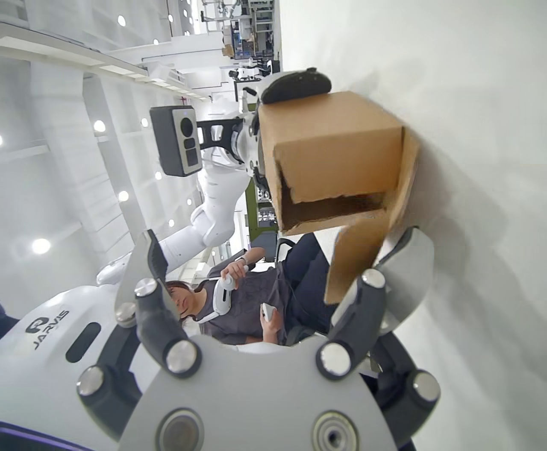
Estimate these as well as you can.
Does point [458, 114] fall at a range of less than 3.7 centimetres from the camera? No.
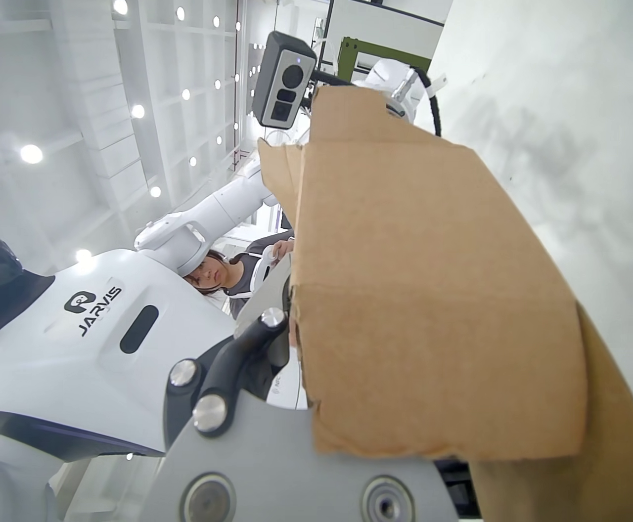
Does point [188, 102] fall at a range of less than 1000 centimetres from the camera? Yes.
